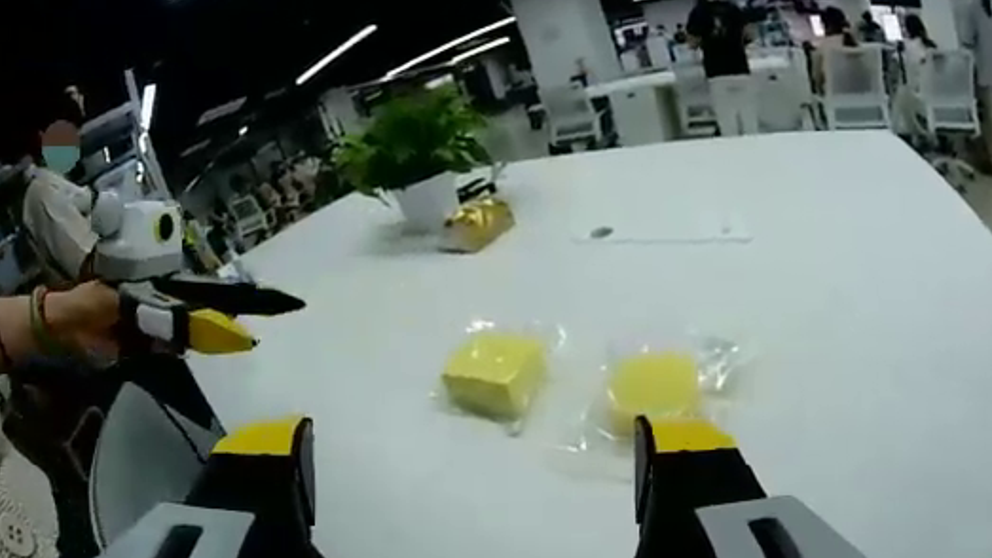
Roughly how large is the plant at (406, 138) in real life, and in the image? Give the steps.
Physical size ≈ 38.8 cm
Edge pixels: (333, 159), (482, 118)
Size in the image = √((482 − 333)² + (159 − 118)²) = 155 px
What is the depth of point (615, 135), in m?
3.251
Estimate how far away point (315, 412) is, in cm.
45.7
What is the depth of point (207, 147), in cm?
462.8
